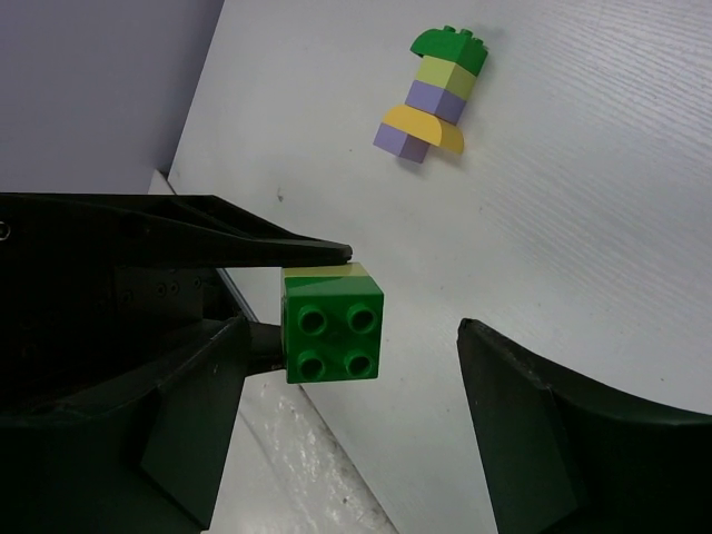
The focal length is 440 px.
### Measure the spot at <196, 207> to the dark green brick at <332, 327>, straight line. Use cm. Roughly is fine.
9 centimetres.

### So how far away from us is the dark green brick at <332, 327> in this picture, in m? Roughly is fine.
0.14 metres.

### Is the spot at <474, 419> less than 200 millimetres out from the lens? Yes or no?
Yes.

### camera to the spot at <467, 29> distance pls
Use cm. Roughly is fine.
34 centimetres.

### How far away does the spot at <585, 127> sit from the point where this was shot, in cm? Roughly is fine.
28 centimetres.

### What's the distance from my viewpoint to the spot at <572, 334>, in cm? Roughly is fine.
28 centimetres.

